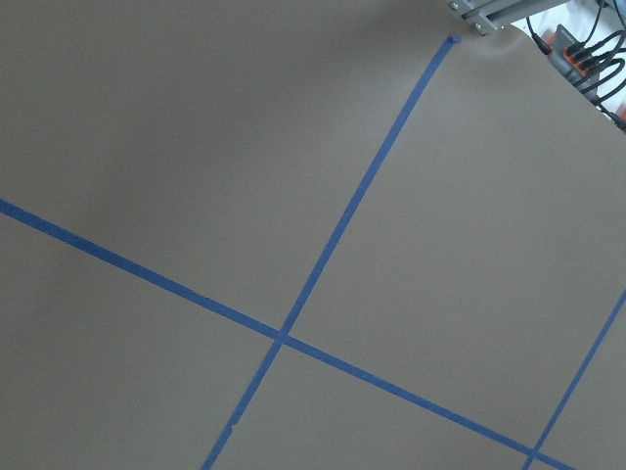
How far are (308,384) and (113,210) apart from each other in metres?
0.26

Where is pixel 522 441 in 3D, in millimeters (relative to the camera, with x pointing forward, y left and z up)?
(585, -270, -262)

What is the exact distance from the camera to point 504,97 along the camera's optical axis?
1.616 ft

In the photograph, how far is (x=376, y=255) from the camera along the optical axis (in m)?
0.48

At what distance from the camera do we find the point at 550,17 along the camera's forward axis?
593 mm

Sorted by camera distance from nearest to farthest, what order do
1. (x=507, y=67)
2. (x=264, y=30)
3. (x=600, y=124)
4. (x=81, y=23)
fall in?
(x=81, y=23), (x=264, y=30), (x=507, y=67), (x=600, y=124)

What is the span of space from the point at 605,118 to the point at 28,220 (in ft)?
2.03

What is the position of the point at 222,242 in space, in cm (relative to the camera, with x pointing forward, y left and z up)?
(42.8, 8.6, -0.4)

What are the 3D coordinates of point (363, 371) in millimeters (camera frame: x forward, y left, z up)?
(497, -54, -146)

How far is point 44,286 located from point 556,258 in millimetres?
549

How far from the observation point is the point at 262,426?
471 millimetres

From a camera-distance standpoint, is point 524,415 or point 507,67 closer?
point 507,67

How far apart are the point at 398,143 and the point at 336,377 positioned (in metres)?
0.26

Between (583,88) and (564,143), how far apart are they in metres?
0.12

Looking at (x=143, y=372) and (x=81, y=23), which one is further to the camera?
(x=143, y=372)

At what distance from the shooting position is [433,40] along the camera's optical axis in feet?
1.50

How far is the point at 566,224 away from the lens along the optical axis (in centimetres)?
54.8

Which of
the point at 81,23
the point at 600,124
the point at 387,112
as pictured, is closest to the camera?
the point at 81,23

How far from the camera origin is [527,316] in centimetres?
55.3

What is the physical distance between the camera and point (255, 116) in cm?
41.8

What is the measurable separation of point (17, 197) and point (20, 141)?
45 mm

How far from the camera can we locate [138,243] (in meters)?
0.41

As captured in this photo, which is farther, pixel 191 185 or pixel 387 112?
pixel 387 112
